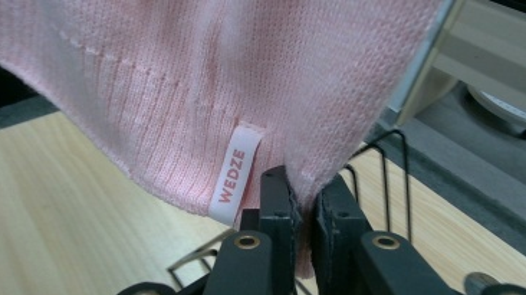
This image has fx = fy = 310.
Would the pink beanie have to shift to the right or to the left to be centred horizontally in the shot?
right
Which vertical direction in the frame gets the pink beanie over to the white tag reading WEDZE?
down
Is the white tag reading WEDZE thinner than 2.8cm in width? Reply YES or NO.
YES
